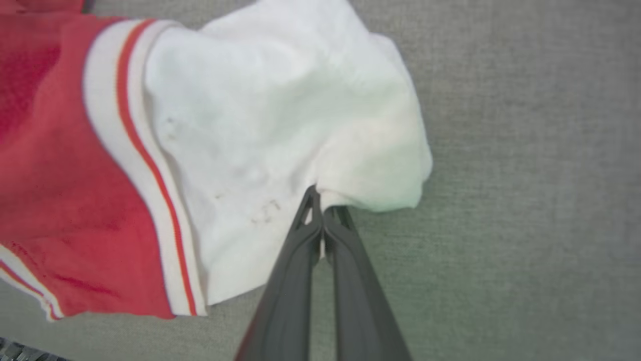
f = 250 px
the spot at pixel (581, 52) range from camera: 0.093 m
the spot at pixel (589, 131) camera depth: 0.092 m
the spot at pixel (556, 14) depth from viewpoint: 0.095 m
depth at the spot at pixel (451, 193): 0.094 m
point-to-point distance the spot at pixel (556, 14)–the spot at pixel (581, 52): 0.019 m
